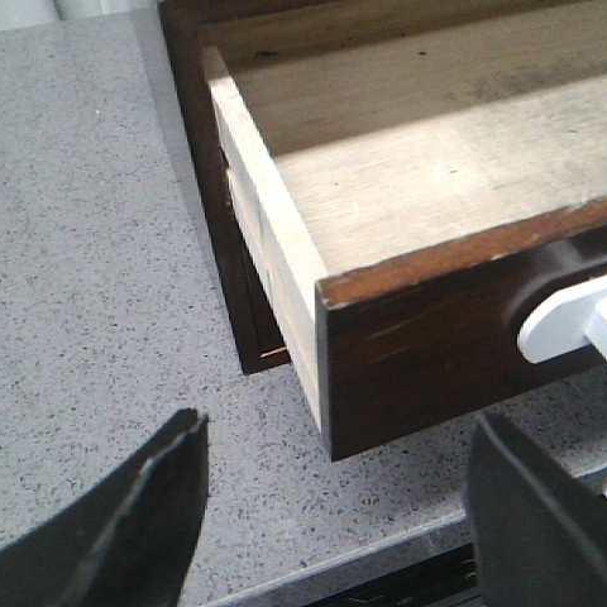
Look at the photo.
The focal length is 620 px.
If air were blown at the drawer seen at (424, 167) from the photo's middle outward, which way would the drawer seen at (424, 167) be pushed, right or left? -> right
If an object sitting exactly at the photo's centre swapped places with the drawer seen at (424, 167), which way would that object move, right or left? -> right
